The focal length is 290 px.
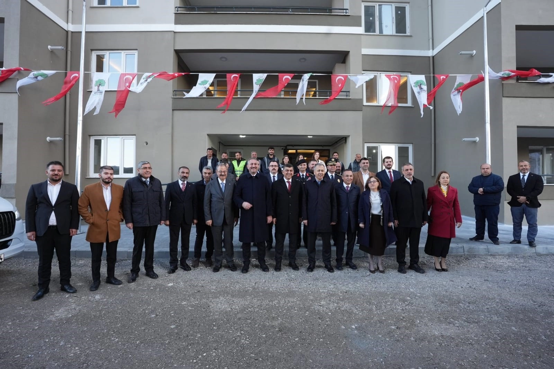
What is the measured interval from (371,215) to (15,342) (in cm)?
523

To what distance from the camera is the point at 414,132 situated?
41.3ft

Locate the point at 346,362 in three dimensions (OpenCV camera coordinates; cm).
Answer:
(65, 165, 266)

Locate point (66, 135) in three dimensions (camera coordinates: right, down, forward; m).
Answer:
(-8.07, -1.87, 10.97)

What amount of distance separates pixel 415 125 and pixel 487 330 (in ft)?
35.8

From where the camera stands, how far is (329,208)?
17.8ft

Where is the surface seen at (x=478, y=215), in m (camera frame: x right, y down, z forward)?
(5.19, 0.81, 7.37)

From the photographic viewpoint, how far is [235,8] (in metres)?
12.1

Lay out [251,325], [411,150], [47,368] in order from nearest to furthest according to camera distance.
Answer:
[47,368] → [251,325] → [411,150]

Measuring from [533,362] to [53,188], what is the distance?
6.24 meters

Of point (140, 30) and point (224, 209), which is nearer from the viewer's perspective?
point (224, 209)

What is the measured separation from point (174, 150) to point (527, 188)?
431 inches

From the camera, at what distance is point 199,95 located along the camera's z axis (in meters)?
10.4

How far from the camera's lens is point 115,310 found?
3756 mm

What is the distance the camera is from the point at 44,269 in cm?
424

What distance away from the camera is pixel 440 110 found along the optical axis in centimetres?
1241

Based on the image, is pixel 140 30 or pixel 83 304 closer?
pixel 83 304

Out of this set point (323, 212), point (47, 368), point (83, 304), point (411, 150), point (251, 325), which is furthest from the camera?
point (411, 150)

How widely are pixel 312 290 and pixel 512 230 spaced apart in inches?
258

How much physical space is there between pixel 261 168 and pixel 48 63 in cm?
880

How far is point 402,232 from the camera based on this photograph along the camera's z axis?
17.6 ft

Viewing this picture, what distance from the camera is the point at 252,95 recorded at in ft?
31.9

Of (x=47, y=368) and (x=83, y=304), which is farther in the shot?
(x=83, y=304)
